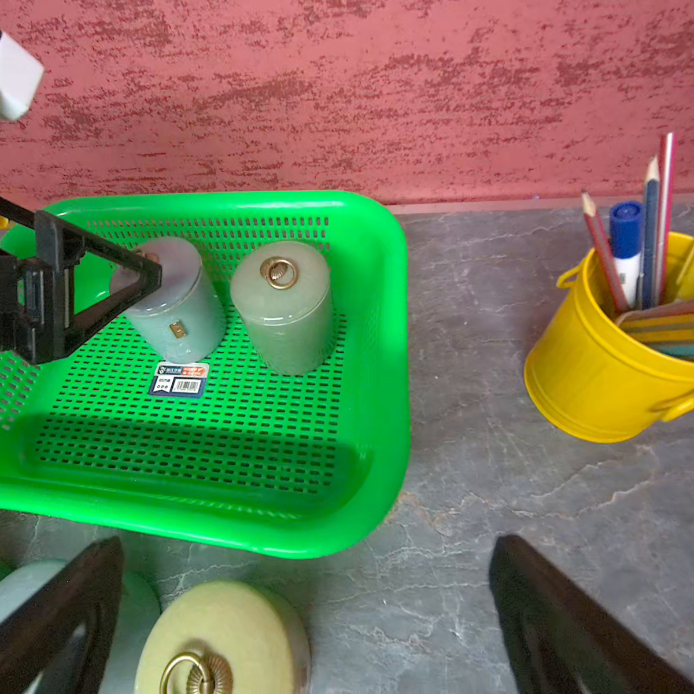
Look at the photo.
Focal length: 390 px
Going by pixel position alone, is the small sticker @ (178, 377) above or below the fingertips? The small sticker @ (178, 377) appears above the fingertips in the photo.
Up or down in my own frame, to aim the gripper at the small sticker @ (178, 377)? In gripper coordinates, pointing straight at the small sticker @ (178, 377) requires the gripper to move down.
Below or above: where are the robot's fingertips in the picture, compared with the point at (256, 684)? In the picture, the robot's fingertips are above the point at (256, 684).
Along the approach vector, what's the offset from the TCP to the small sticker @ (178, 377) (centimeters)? Depth-wise, along the approach, the small sticker @ (178, 377) lies in front of the fingers by 25.7cm.
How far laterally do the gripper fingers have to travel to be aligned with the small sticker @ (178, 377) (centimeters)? For the fingers to line up with the small sticker @ (178, 377), the hand should shift 11.8cm to the left.
